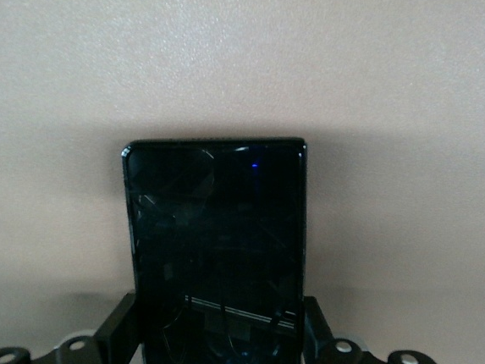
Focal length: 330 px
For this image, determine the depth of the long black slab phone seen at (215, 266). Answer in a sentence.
From the viewpoint of this photo, the long black slab phone seen at (215, 266) is 13.2 centimeters away.
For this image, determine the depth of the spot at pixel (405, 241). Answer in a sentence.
From the viewpoint of this photo, the spot at pixel (405, 241) is 15.2 centimeters away.
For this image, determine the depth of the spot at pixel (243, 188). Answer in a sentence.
From the viewpoint of this photo, the spot at pixel (243, 188) is 12.3 centimeters away.
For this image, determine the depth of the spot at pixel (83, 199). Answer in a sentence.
From the viewpoint of this photo, the spot at pixel (83, 199) is 13.4 centimeters away.
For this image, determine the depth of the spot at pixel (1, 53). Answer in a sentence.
From the viewpoint of this photo, the spot at pixel (1, 53) is 11.8 centimeters away.
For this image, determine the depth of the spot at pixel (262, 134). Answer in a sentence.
From the viewpoint of this photo, the spot at pixel (262, 134) is 13.4 centimeters away.
